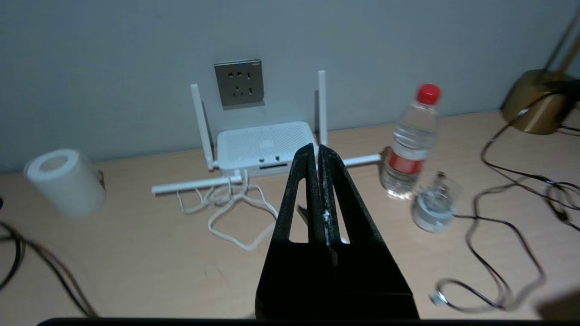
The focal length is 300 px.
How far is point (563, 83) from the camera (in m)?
0.64
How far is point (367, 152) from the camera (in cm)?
65.5
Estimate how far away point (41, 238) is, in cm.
51.0
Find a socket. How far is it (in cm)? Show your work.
Location: (238, 74)
Edge pixels: (218, 84), (262, 80)
Apparent size = √((262 − 218)² + (84 − 80)²) = 44 px
Real size ≈ 8.8 cm
Distance from the camera = focal length × real size ÷ apparent size = 300 × 8.8 ÷ 44 = 60.0 cm
